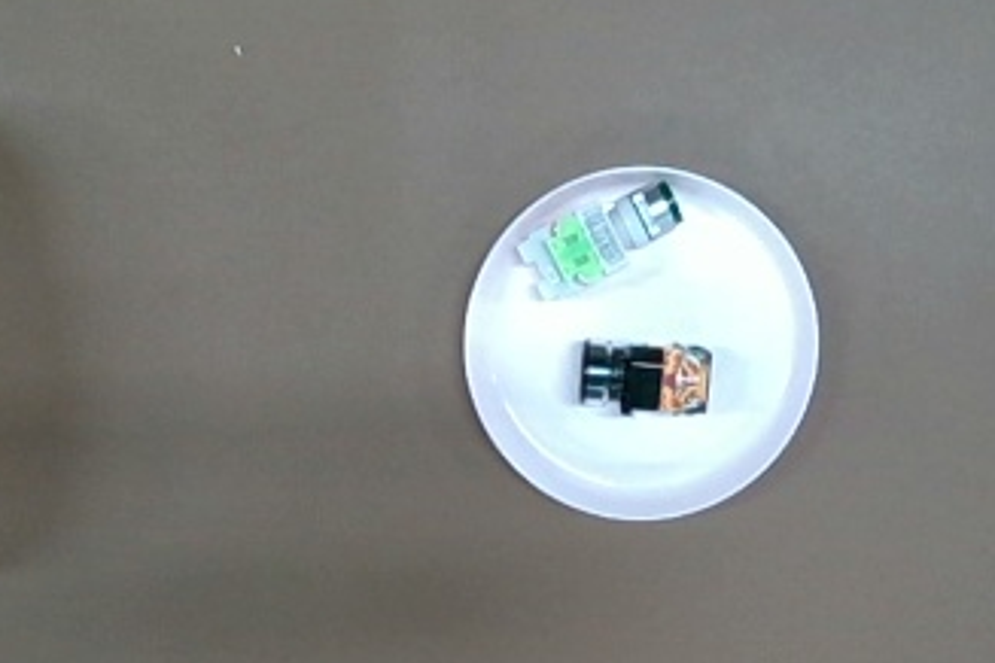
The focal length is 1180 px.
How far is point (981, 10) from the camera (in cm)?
59.8
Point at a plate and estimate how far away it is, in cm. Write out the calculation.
Pixel: (722, 287)
Edges: (642, 168), (642, 518)
Apparent span = 518 - 168 = 350 px
True span ~ 18.4 cm
Depth = focal length * true span / apparent span = 1180 * 18.4 / 350 = 62.0 cm
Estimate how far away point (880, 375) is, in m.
0.630
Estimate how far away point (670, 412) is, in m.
0.612
